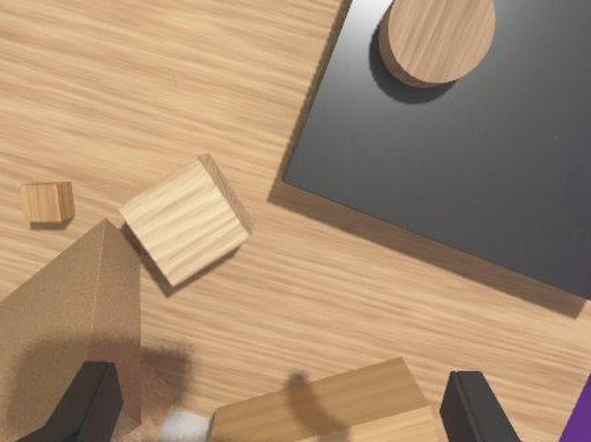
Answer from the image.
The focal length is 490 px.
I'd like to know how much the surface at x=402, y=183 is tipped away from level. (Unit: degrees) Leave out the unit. 0
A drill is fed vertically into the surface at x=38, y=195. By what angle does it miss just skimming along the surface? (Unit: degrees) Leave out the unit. 90
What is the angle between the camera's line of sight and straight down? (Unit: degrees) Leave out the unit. 10
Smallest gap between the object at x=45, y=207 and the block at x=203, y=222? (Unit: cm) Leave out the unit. 4
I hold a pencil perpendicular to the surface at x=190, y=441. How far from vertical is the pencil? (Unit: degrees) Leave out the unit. 89
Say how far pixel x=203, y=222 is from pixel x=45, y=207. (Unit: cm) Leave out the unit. 9
